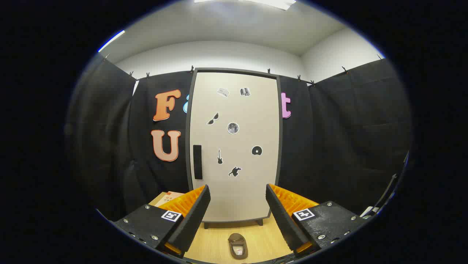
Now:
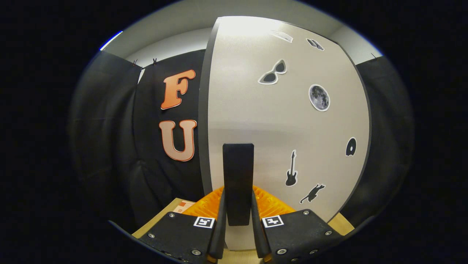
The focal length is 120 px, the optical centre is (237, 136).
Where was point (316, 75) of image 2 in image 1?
[235, 115]
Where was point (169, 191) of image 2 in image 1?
[156, 186]
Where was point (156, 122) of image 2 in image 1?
[149, 130]
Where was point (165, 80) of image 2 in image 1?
[156, 96]
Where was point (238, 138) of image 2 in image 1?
[199, 144]
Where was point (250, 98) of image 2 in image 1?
[204, 130]
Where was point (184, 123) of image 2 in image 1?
[171, 132]
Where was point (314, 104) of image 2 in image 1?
[229, 131]
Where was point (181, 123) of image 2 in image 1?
[169, 132]
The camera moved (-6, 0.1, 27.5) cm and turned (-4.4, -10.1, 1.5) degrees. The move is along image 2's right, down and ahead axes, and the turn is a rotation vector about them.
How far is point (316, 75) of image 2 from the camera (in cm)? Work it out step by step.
Same point in image 1: (235, 115)
Lens distortion: too large to triangulate
Depth ≈ 13.5 cm
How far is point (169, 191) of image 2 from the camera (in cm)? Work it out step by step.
Same point in image 1: (156, 186)
Lens distortion: too large to triangulate
Depth ≈ 72.3 cm
